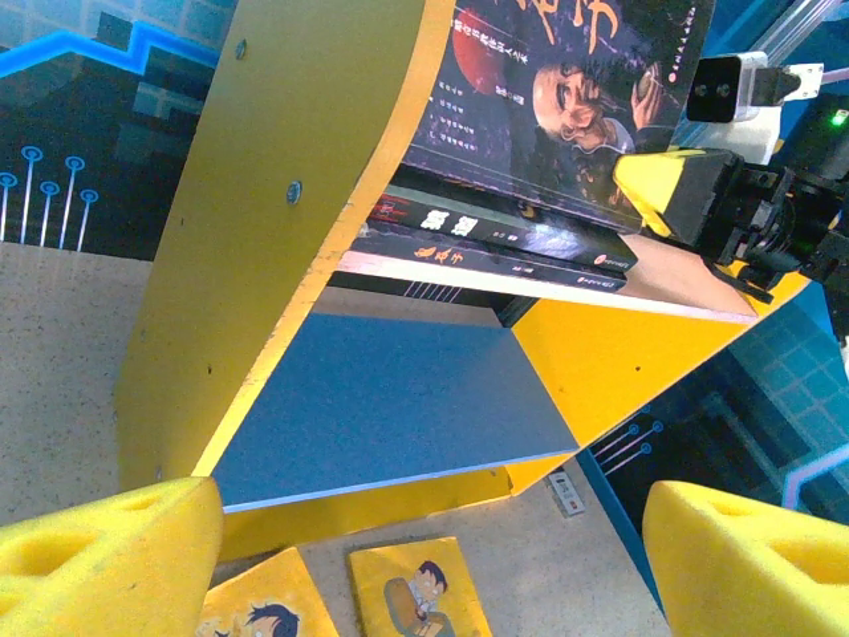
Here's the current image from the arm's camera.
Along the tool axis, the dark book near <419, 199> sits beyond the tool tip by 15.1cm.
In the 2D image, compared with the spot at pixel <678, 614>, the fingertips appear higher.
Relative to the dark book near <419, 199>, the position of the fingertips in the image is lower.
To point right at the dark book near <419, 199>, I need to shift 0.6cm left and 1.8cm up.
